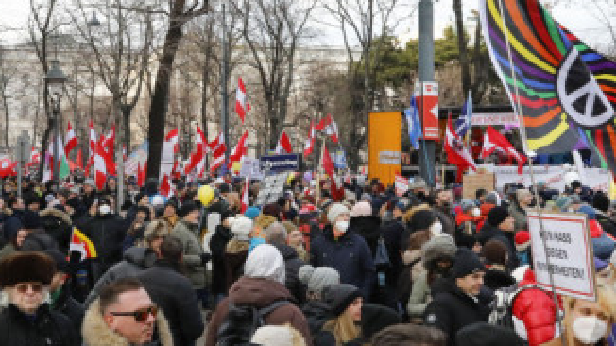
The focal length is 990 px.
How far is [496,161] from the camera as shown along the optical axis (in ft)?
91.2

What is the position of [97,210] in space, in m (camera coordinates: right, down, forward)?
(-2.78, 0.50, 12.84)

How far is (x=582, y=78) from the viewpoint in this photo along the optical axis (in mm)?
6209

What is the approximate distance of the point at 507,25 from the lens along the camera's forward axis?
601cm

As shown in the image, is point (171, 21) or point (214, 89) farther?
point (214, 89)

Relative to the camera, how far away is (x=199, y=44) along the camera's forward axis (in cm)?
4144

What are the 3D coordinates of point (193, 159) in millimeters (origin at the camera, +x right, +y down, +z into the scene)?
(-3343, -388, 28696)

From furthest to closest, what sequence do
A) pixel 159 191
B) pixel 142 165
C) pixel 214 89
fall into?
1. pixel 214 89
2. pixel 142 165
3. pixel 159 191

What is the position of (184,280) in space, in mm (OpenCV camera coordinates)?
(-864, 752, 6837)

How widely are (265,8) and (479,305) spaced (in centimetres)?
3514

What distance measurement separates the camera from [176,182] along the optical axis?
92.1 ft

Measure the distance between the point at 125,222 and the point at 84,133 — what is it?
59.6 m

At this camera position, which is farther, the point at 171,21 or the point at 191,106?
the point at 191,106

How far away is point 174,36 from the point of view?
23445 millimetres

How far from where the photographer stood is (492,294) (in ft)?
22.9

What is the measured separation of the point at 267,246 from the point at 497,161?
73.3 feet

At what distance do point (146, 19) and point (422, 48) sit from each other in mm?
14820

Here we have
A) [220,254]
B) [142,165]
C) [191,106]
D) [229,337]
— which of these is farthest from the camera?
[191,106]

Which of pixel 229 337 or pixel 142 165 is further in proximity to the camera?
pixel 142 165

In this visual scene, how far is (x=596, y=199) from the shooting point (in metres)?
14.4

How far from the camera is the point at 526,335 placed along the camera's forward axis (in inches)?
235

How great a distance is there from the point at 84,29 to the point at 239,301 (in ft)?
114

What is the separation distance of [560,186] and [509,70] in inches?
607
